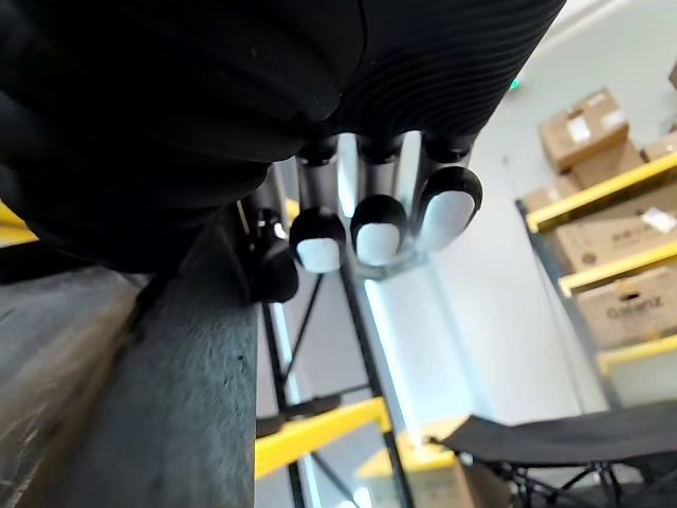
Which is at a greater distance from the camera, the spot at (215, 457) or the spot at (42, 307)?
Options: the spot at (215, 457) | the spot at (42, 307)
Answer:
the spot at (42, 307)
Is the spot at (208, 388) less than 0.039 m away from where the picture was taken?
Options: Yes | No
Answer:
No
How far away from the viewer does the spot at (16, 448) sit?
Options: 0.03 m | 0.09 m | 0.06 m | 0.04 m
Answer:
0.06 m
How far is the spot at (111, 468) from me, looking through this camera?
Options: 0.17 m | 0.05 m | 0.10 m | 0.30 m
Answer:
0.05 m
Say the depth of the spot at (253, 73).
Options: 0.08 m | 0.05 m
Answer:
0.05 m
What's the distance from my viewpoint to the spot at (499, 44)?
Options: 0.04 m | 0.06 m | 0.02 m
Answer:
0.06 m
